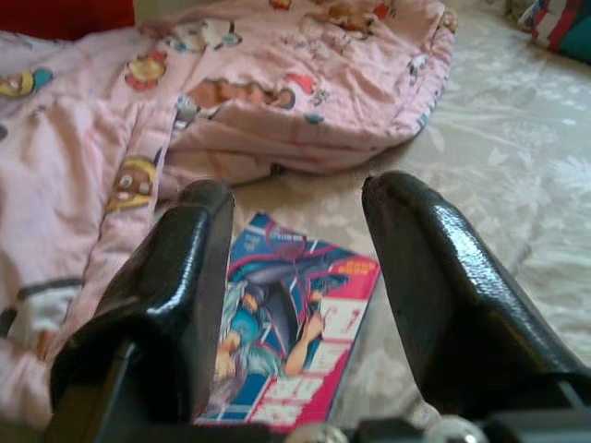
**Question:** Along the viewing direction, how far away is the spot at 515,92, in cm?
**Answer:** Approximately 70.7 cm

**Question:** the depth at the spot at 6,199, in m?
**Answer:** Approximately 0.331 m

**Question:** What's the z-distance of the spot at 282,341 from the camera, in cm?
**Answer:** Approximately 31.1 cm

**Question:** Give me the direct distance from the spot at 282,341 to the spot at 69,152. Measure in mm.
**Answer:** Approximately 312 mm

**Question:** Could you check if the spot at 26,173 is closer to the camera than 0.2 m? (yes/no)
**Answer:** No

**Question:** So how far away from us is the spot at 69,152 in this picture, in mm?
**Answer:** Approximately 407 mm

